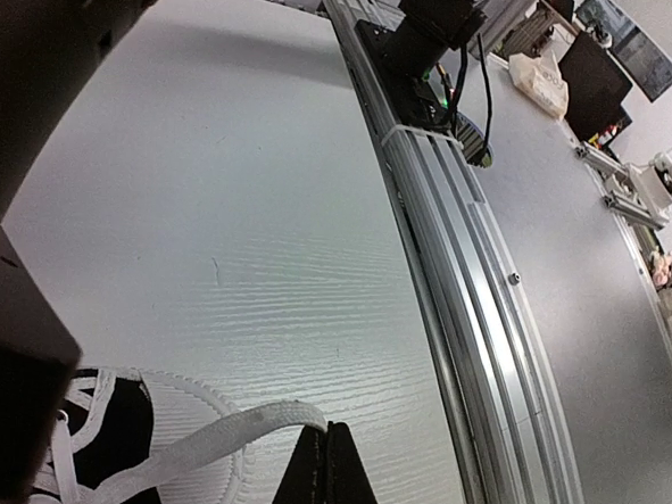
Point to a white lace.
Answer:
[218, 441]

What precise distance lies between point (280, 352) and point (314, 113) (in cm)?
22.5

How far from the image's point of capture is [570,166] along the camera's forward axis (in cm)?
60.5

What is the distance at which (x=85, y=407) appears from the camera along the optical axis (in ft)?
0.40

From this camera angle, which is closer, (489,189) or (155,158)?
(155,158)

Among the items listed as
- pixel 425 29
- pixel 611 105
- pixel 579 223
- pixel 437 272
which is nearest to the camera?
pixel 437 272

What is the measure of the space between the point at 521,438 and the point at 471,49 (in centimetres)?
63.0

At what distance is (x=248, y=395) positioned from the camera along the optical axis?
200 millimetres

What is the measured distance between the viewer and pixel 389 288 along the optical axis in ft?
0.93

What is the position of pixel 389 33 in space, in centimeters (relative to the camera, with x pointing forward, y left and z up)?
(46.7, -7.4, 29.6)

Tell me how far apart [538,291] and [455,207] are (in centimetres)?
12.6

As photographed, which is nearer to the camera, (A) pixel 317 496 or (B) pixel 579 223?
(A) pixel 317 496

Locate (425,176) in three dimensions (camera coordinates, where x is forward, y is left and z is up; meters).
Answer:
(0.361, -0.086, 0.072)

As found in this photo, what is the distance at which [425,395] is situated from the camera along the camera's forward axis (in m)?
0.25

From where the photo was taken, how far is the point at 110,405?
12.9cm

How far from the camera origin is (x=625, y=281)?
19.98 inches

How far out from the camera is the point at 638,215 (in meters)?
0.68

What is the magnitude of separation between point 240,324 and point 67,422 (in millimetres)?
116
